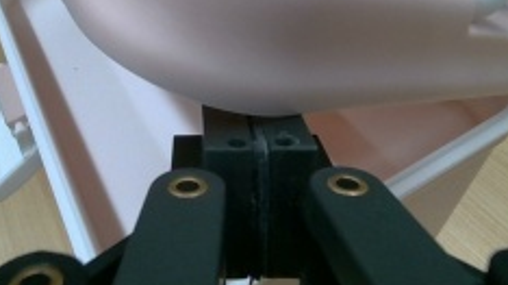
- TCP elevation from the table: 0.166 m
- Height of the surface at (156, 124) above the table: 0.104 m
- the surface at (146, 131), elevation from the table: 0.104 m
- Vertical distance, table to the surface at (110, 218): 0.105 m
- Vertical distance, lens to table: 0.252 m
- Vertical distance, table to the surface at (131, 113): 0.104 m
